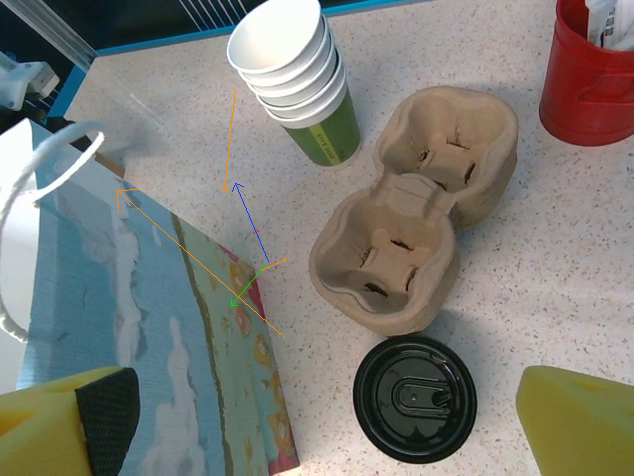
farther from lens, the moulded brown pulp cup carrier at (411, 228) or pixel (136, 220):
the moulded brown pulp cup carrier at (411, 228)
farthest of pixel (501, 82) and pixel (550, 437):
pixel (501, 82)
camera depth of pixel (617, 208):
0.33 metres
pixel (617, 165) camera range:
0.35 metres
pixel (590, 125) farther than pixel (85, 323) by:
0.16 metres
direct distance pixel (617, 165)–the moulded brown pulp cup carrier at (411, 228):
0.21 metres
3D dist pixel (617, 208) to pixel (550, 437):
0.34 metres
